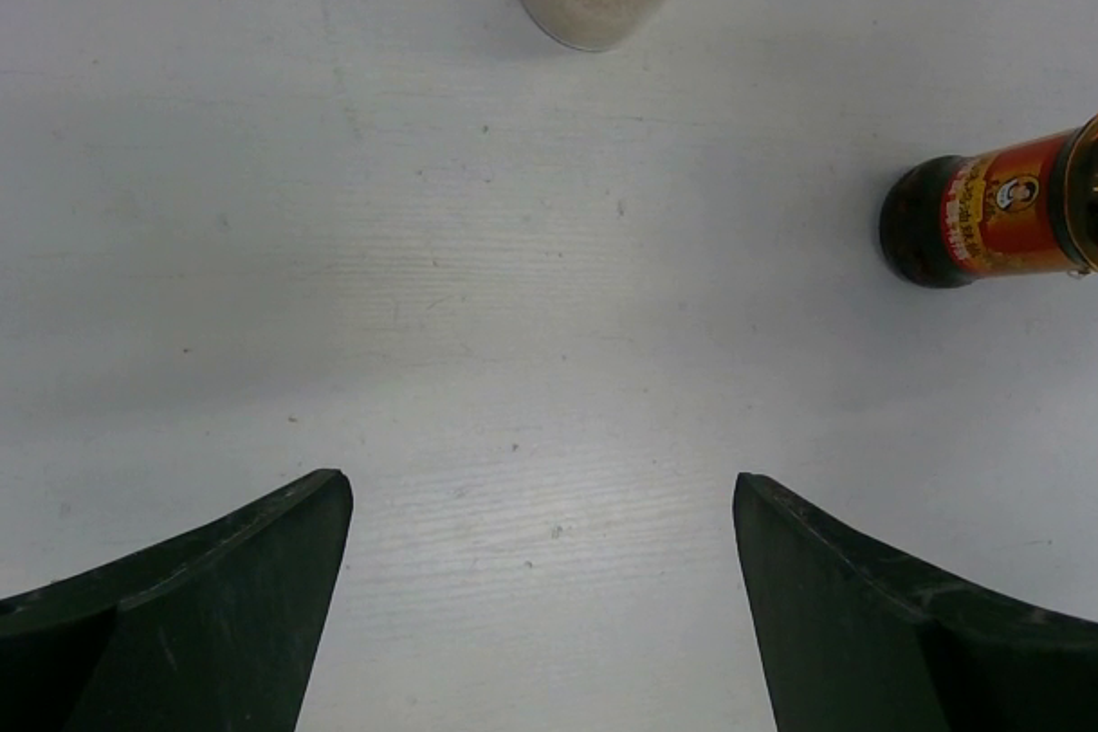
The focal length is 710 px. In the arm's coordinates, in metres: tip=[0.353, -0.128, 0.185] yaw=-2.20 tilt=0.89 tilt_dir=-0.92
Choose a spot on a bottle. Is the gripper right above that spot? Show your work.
Bottle: at (1064, 202)
Where the gripper would land: (425, 429)
Offset right in the picture ≈ 0.225 m
Offset up in the picture ≈ 0.090 m
Picture right, in the arm's axes = (cos(yaw), sin(yaw)) = (cos(-2.20), sin(-2.20)) = (-0.589, -0.808)
Picture up, in the arm's axes = (-sin(yaw), cos(yaw)) = (0.808, -0.589)
Move = offset right × picture right + offset up × picture up = 0.225 × (-0.589, -0.808) + 0.090 × (0.808, -0.589) = (-0.060, -0.235) m
Target = tip + move = (0.353, -0.128) + (-0.060, -0.235) = (0.293, -0.363) m
Length of the move = √((-0.060)² + (-0.235)²) = 0.243 m
Lined up (within 0.02 m)? 0.243 ≥ 0.02, so no
